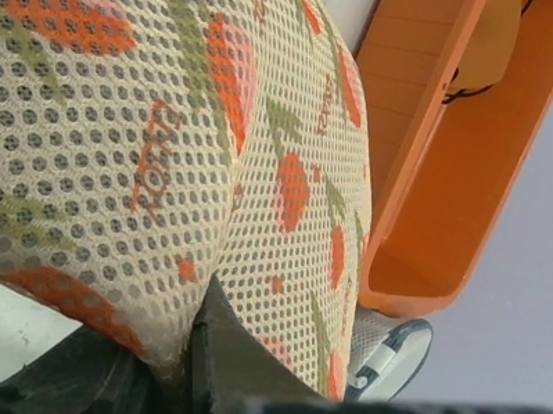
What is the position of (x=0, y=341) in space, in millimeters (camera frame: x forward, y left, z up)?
(372, 181, -88)

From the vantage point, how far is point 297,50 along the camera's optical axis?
0.551 ft

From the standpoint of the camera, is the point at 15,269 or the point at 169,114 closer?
the point at 15,269

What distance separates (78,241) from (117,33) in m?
0.037

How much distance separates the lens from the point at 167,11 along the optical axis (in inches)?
4.42

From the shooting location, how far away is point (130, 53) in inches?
3.98

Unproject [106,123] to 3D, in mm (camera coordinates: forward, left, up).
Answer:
(95, 28, 14)

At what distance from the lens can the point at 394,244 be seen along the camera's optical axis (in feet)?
2.455

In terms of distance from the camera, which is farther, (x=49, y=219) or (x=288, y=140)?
(x=288, y=140)

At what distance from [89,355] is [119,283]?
12 millimetres

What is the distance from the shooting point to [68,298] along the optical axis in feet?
0.292

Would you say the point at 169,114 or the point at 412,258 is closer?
the point at 169,114

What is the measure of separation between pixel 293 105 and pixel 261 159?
2.2 centimetres

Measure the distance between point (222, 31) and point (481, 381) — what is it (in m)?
0.758

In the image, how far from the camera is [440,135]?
739 millimetres

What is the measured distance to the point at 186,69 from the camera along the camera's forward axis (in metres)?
0.111

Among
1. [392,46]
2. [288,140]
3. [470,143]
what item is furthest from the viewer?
[470,143]

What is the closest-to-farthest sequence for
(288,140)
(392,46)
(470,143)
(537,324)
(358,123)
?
(288,140) < (358,123) < (392,46) < (470,143) < (537,324)

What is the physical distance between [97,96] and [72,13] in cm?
1.4

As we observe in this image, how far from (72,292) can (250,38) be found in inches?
2.91

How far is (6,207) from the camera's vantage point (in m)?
0.083

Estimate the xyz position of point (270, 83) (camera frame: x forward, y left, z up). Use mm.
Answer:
(155, 2, 32)

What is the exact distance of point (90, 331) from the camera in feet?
0.311
